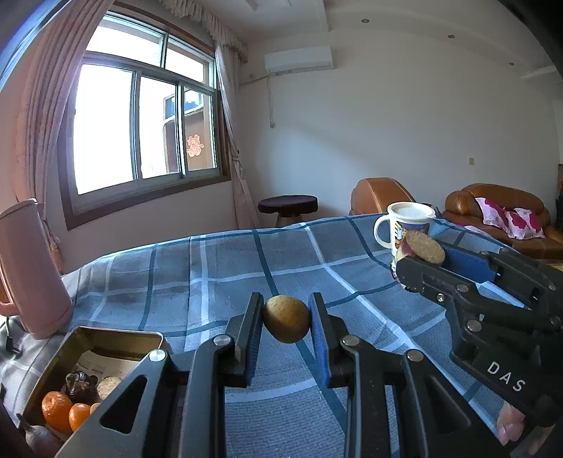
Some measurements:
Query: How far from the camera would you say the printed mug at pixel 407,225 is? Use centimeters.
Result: Around 34 cm.
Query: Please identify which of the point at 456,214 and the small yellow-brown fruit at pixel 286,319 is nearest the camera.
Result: That would be the small yellow-brown fruit at pixel 286,319.
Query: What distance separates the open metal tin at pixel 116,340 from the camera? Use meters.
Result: Approximately 0.17 m.
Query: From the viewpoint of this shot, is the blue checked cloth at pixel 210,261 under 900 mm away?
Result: Yes
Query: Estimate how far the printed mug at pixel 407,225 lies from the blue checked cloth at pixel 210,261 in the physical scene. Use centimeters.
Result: Around 36 cm, point to point.
